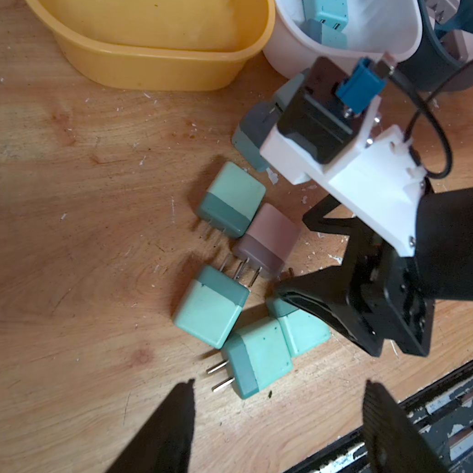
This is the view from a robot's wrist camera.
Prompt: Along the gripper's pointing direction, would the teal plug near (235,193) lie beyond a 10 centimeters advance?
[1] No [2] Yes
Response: 2

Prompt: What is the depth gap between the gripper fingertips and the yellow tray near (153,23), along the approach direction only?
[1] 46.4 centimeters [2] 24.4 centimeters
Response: 2

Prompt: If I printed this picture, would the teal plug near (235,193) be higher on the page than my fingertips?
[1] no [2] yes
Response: 2

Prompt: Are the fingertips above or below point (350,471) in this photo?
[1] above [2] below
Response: 1

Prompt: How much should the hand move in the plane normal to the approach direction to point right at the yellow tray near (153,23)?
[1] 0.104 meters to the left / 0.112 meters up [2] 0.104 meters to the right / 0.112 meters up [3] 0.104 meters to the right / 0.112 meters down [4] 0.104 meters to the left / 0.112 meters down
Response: 1

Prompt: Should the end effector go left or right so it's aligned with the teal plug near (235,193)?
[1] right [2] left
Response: 2

